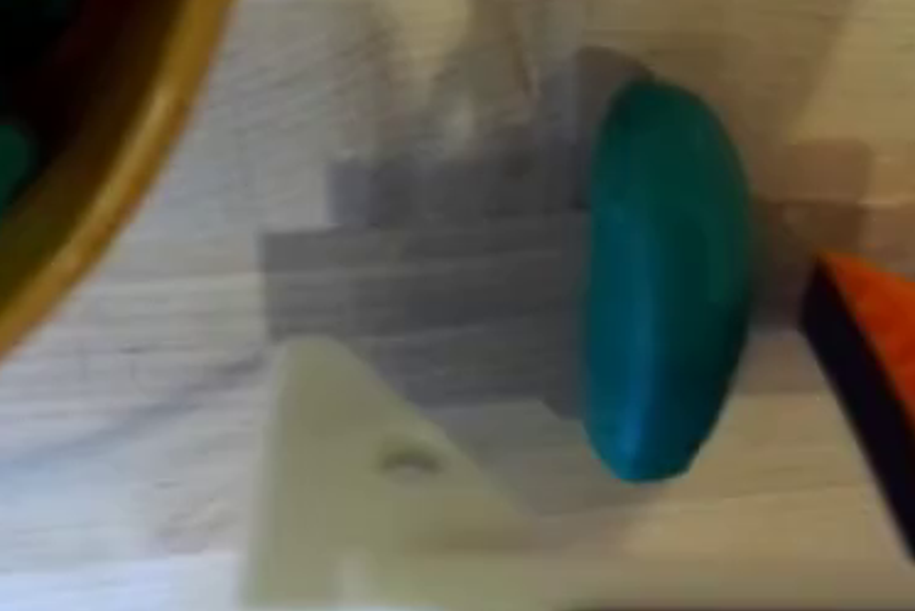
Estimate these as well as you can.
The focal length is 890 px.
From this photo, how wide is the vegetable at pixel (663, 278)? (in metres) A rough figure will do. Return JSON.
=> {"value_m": 0.03}
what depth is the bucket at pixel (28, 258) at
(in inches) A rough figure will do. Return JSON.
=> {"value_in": 3}
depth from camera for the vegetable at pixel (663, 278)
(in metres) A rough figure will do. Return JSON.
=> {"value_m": 0.15}
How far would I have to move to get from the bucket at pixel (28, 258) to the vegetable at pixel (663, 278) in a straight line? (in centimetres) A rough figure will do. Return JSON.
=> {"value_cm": 11}
